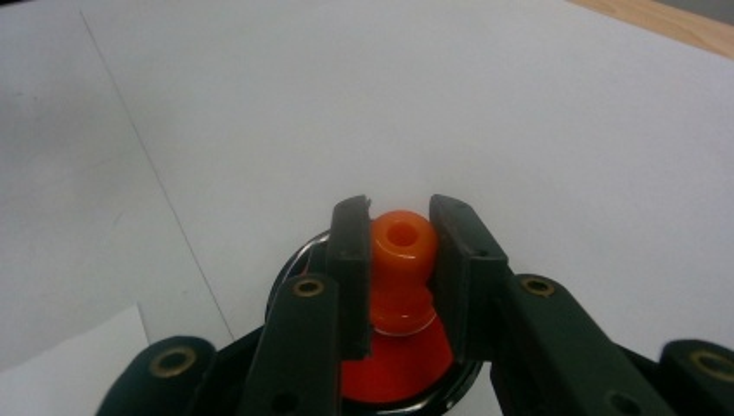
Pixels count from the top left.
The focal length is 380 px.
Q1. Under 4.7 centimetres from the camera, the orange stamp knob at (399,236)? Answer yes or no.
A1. no

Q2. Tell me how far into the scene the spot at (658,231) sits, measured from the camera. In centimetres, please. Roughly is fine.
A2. 14 centimetres

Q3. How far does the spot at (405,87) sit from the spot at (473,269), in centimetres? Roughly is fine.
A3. 16 centimetres

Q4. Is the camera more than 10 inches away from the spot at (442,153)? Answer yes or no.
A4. no

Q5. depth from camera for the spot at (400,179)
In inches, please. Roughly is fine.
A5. 7 inches

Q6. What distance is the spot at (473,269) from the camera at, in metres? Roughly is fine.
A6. 0.07 metres

